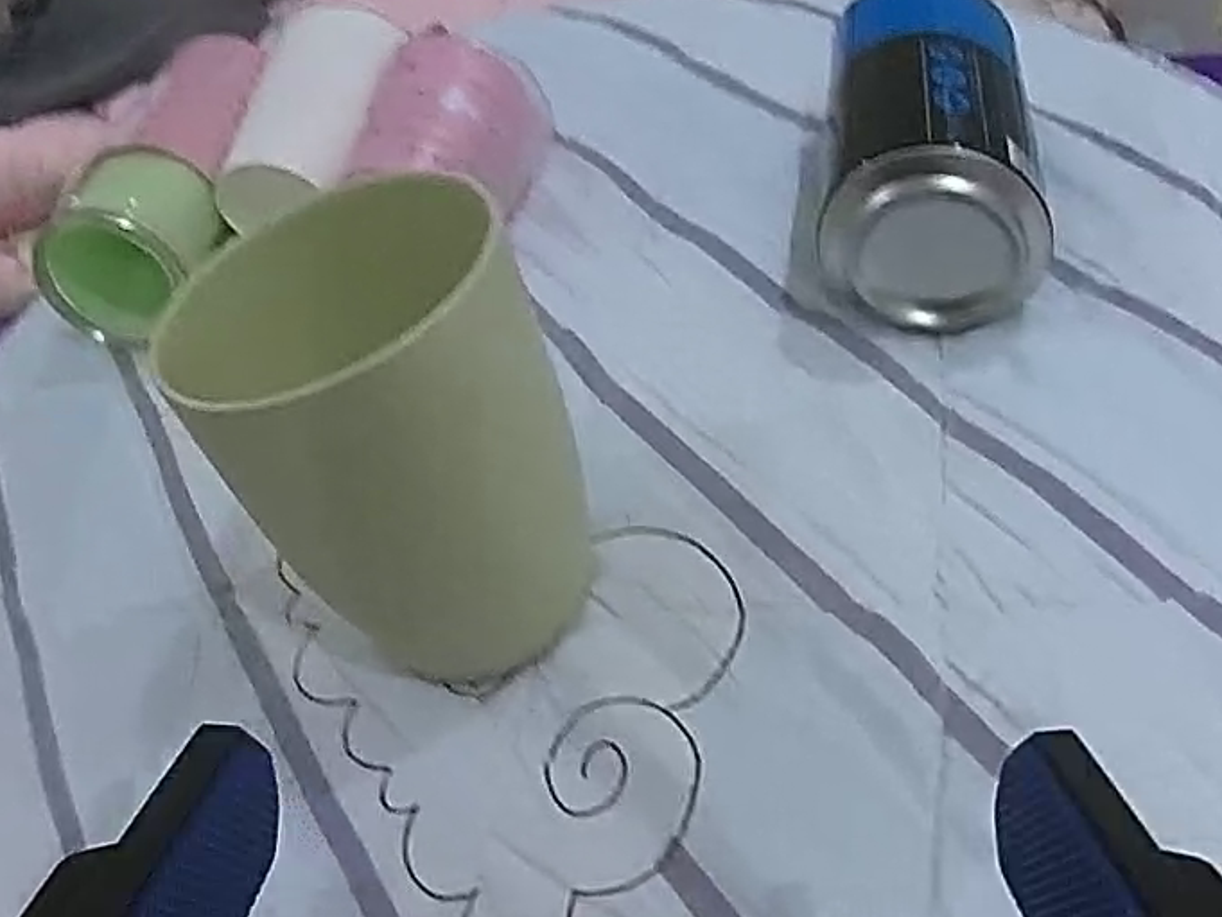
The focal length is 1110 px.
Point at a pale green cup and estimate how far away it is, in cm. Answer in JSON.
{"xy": [395, 381], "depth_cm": 19.5}
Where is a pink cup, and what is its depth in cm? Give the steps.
Location: (454, 104)
Endpoints: (373, 96), (543, 161)
Apparent size = sqrt((543 - 373)^2 + (161 - 96)^2) = 182 px
Real size: about 6.4 cm
Distance = focal length * real size / apparent size = 1110 * 6.4 / 182 = 39.0 cm
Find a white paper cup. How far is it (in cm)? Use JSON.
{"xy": [325, 65], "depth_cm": 39.3}
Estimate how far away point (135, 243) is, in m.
0.36
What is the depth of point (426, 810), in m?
0.24
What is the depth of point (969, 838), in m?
0.21
